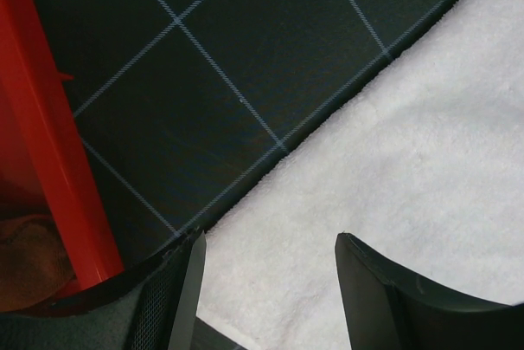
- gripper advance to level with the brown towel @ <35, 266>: 0.023 metres.
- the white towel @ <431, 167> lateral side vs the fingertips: Right.
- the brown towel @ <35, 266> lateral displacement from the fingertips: Left by 0.152 metres.
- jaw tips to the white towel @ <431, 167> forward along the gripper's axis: 0.103 metres.
